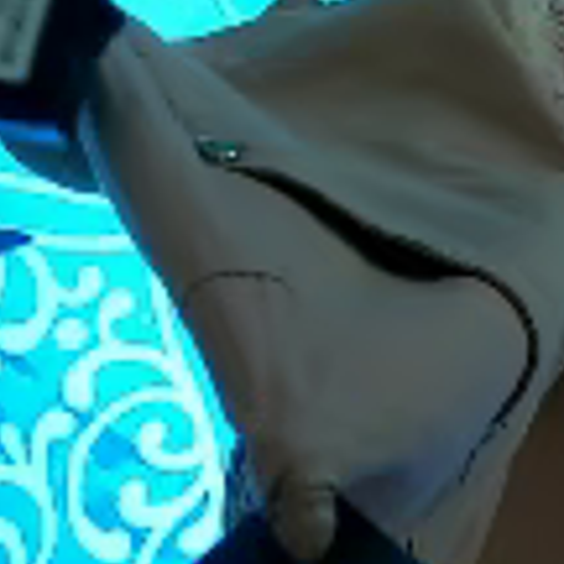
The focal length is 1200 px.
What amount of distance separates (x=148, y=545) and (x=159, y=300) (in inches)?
4.04

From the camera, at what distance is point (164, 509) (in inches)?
19.46

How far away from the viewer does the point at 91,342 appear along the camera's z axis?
1.635 feet

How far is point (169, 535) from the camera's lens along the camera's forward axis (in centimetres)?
49.3

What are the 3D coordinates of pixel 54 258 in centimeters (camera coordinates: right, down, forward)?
(-9.4, -1.0, 49.9)

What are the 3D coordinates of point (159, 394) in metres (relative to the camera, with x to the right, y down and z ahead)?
(-0.051, 0.047, 0.500)

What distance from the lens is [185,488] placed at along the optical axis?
0.496 metres

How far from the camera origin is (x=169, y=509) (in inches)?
19.47

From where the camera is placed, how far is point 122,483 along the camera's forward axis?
1.621 feet

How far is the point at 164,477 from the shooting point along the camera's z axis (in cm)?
49.6

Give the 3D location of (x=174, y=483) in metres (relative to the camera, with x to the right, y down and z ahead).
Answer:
(-0.045, 0.084, 0.496)

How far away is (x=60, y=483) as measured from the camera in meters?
0.492

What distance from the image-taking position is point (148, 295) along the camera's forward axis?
1.646ft

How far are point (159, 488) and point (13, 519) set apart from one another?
0.201 ft
